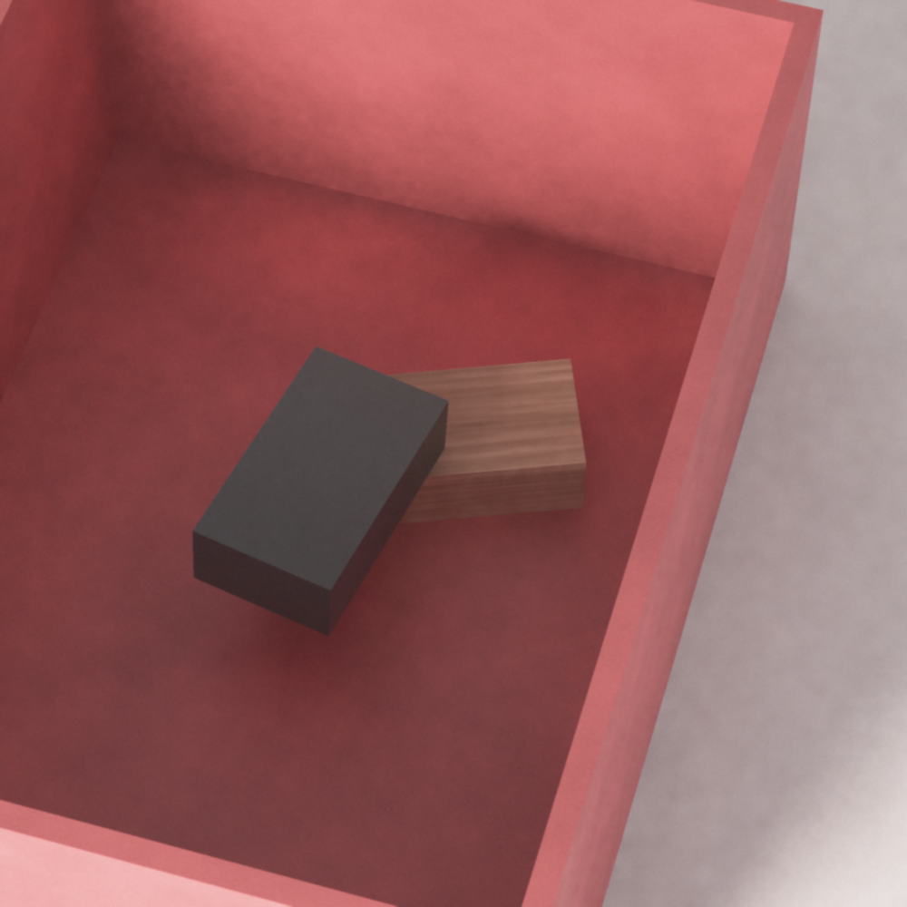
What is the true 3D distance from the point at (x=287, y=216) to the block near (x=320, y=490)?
0.19 m

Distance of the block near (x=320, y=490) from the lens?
1.18 m

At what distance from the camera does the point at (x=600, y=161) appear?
1.27 m

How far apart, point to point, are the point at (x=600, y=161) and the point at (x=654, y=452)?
0.12 m

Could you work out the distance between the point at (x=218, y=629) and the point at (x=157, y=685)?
0.03 m

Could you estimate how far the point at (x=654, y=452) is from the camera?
1.27 m

